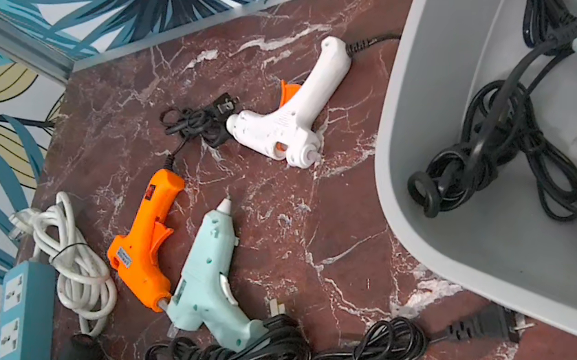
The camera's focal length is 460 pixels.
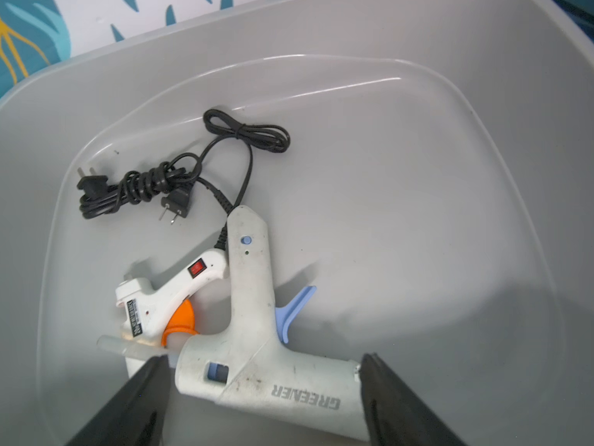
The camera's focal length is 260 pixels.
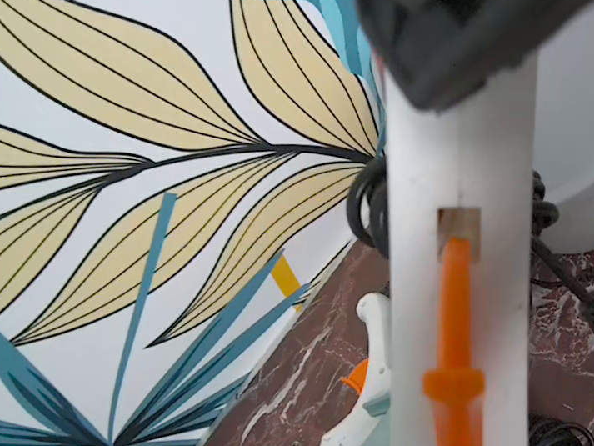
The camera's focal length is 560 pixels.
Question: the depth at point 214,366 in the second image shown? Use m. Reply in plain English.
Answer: Estimated at 0.183 meters.

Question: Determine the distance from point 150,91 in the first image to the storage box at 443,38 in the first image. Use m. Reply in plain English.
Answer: Straight line: 0.412 meters.

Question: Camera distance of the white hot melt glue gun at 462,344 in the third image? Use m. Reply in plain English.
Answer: Estimated at 0.070 meters.

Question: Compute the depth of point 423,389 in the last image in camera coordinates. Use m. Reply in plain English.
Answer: It's 0.071 meters away.

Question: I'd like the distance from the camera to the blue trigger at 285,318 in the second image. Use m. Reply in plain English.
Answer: The blue trigger at 285,318 in the second image sits about 0.206 meters away.

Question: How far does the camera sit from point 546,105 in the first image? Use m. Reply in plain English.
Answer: Point 546,105 in the first image sits about 0.292 meters away.

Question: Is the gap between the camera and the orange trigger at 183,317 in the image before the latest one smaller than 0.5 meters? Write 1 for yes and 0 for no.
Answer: 1

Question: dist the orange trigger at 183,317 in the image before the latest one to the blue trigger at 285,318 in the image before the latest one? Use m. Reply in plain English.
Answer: Roughly 0.091 meters.

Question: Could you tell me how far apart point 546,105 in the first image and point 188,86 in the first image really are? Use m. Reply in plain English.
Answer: Around 0.397 meters, point to point.

